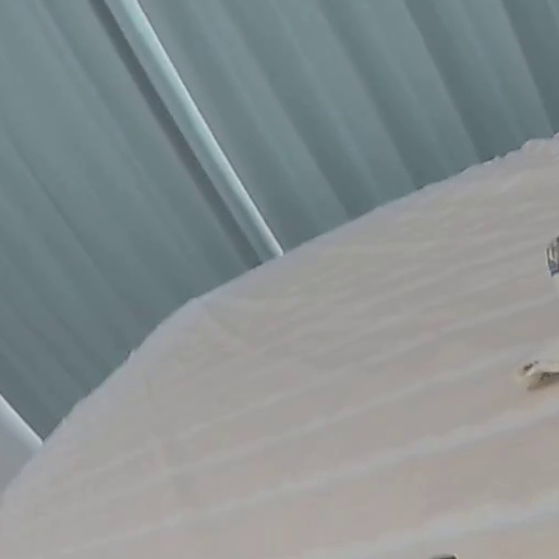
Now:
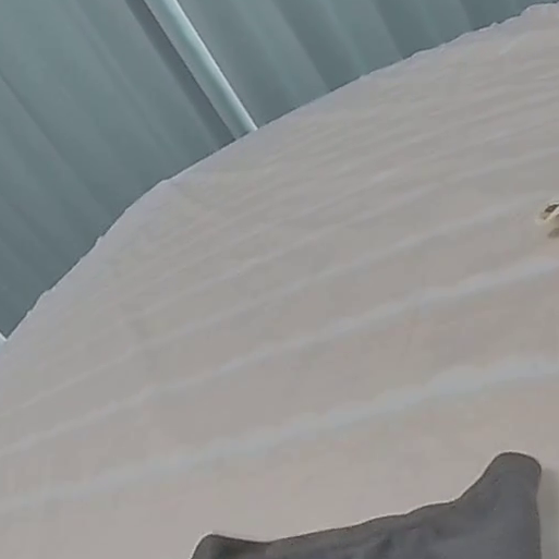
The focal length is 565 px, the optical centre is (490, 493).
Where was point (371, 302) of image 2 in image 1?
[376, 447]
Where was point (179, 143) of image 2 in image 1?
[206, 258]
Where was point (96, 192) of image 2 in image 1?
[129, 304]
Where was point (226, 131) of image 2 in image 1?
[251, 250]
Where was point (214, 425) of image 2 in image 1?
[239, 553]
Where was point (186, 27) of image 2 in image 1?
[215, 155]
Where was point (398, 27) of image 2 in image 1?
[410, 157]
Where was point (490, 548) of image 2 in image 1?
out of view
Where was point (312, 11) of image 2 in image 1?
[330, 142]
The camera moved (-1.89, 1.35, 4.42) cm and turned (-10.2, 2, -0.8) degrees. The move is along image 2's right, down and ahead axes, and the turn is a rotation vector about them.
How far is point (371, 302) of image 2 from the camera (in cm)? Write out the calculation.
In image 1: (376, 447)
Lens distortion: too large to triangulate
Depth ≈ 31.5 cm
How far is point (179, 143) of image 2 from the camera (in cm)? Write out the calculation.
In image 1: (206, 258)
Lens distortion: too large to triangulate
Depth ≈ 133.8 cm
